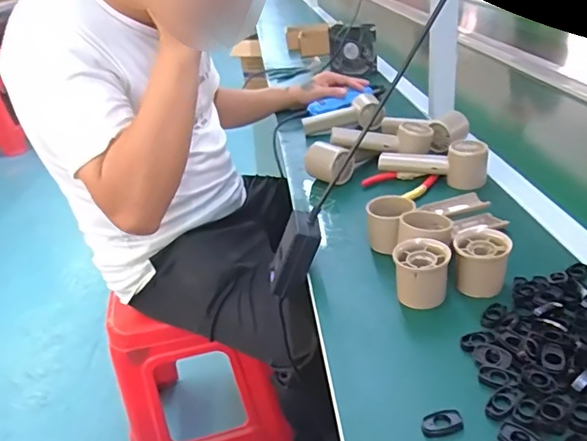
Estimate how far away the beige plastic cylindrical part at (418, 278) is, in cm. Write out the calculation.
Edges: (420, 237), (420, 310)
Physical size ~ 7.5 cm
Size in pixels = 310 - 237 = 73 px
Focal length ~ 510 px
Depth = focal length * physical size / size in pixels = 510 * 7.5 / 73 = 52.4 cm
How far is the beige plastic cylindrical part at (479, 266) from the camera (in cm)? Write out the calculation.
Edges: (482, 226), (482, 298)
Physical size ~ 7.6 cm
Size in pixels = 298 - 226 = 72 px
Depth = focal length * physical size / size in pixels = 510 * 7.6 / 72 = 53.8 cm
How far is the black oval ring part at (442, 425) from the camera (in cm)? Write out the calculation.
Edges: (421, 429), (462, 418)
Physical size ~ 3.4 cm
Size in pixels = sqrt((462 - 421)**2 + (429 - 418)**2) = 42 px
Depth = focal length * physical size / size in pixels = 510 * 3.4 / 42 = 41.3 cm
